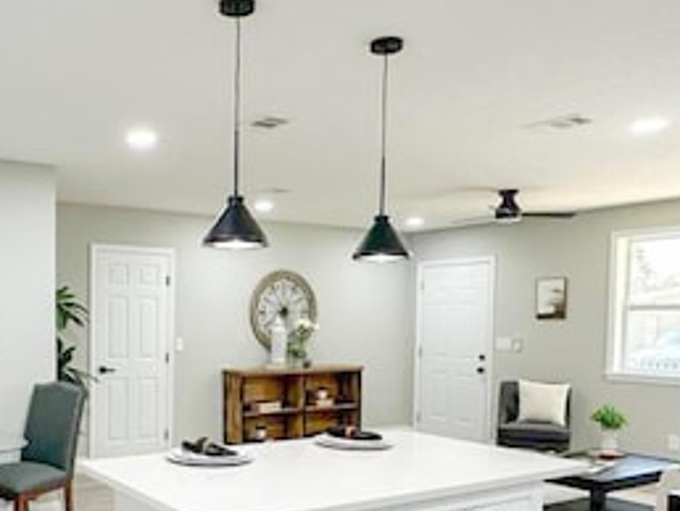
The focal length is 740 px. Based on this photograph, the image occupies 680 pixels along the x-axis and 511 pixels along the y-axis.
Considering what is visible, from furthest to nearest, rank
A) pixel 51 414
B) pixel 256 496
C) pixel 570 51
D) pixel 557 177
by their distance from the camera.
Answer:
pixel 557 177 → pixel 51 414 → pixel 570 51 → pixel 256 496

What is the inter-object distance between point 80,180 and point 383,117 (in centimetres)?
252

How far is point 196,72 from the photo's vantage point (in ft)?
10.7

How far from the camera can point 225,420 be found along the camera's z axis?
737 centimetres

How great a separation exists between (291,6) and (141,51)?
678 mm

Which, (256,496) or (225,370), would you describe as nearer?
(256,496)

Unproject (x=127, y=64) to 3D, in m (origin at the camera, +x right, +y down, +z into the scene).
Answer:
(-0.91, -0.80, 3.11)

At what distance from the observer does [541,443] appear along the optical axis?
719 centimetres

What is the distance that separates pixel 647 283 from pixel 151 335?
455 centimetres

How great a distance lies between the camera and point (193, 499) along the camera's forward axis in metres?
2.00

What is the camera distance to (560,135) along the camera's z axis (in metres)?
4.75

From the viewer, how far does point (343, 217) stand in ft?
25.9

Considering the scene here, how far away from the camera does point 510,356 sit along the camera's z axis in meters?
8.26

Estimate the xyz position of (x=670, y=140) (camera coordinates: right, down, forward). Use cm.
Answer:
(184, -62, 501)

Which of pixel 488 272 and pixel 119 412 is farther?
pixel 488 272

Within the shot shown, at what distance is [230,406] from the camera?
7306mm

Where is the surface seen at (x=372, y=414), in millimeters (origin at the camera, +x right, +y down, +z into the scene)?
(331, 1883, 8731)

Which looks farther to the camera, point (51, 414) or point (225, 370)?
point (225, 370)

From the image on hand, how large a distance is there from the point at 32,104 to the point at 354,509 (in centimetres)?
256

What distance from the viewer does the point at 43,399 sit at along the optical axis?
174 inches

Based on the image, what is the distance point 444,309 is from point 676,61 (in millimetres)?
5548

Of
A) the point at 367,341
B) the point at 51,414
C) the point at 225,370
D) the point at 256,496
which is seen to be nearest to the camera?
the point at 256,496

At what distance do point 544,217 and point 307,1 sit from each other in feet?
19.0
